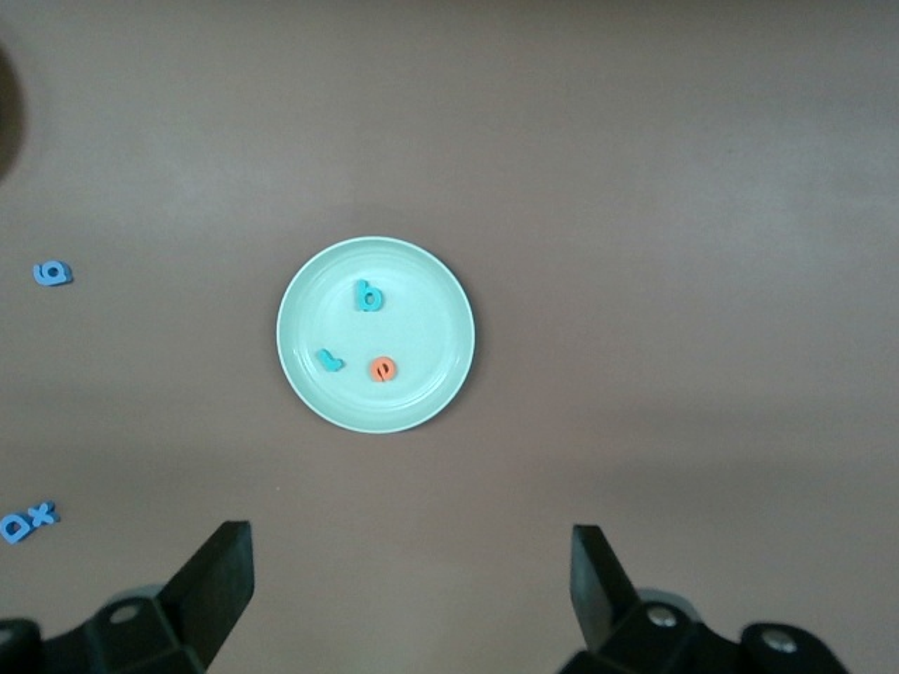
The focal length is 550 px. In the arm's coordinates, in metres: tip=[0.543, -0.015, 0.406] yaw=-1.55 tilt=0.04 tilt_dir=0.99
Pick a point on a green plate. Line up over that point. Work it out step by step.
Green plate: pixel (436, 274)
Going straight down, the gripper lands at: (451, 361)
Error right in the image ≈ -0.013 m
Error up in the image ≈ 0.088 m
Image right, in the arm's axes = (cos(yaw), sin(yaw)) = (cos(-1.55), sin(-1.55)) = (0.021, -1.000)
Image up, in the arm's axes = (-sin(yaw), cos(yaw)) = (1.000, 0.021)
Move = error right × image right + error up × image up = -0.013 × (0.021, -1.000) + 0.088 × (1.000, 0.021) = (0.088, 0.015) m
New position = tip + move = (0.543, -0.015) + (0.088, 0.015) = (0.631, 0.000) m
Distance to move = √(0.088² + 0.015²) = 0.089 m
Lined up to begin with (within 0.02 m)? 0.089 ≥ 0.02, so no
